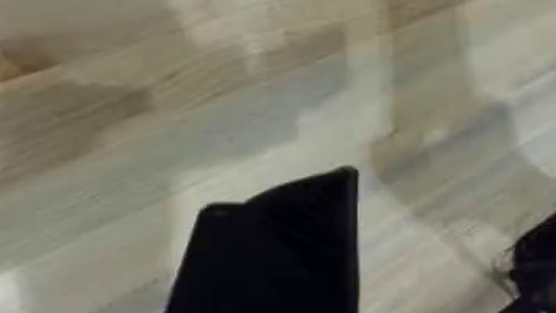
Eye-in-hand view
The image puts the spot at (145, 13) at a depth of 31.4 centimeters.
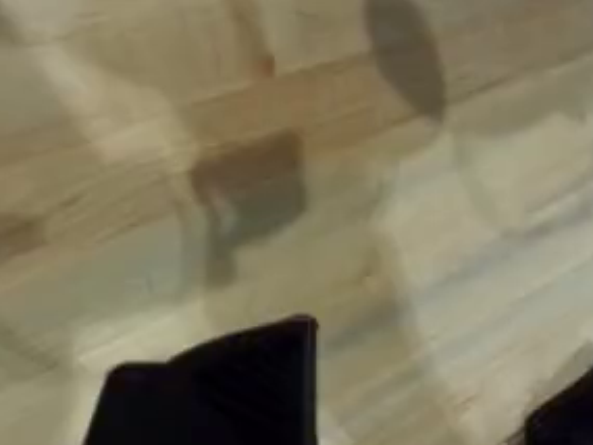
The image puts the spot at (100, 275) at a depth of 34.0 centimeters.
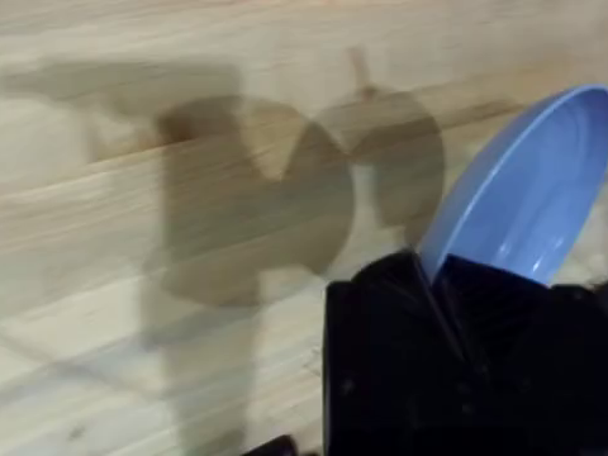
The image puts the spot at (327, 207) at a depth of 42.1 centimeters.
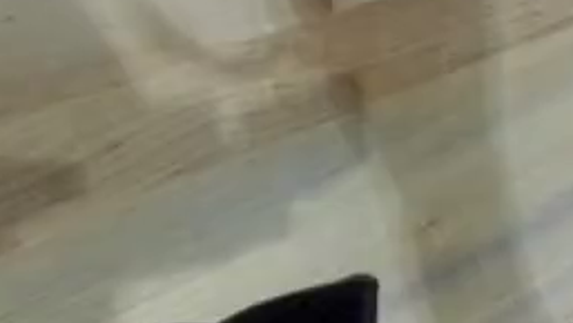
The image puts the spot at (101, 123) at a depth of 32.8 centimeters.
